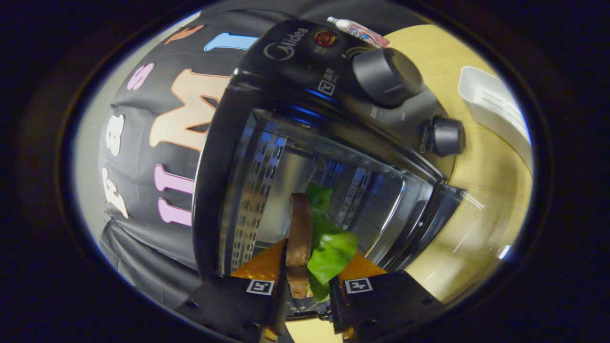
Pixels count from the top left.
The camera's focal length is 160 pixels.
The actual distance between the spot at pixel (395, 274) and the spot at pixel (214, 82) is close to 0.648 meters.
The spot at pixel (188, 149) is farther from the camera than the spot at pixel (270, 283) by 0.331 meters.
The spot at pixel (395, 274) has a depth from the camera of 0.062 meters.
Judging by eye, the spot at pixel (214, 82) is 0.360 meters from the camera.
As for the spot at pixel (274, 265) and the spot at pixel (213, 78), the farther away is the spot at pixel (213, 78).
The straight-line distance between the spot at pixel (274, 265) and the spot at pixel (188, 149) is 0.512 meters.
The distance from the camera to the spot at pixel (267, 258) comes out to 0.097 meters.
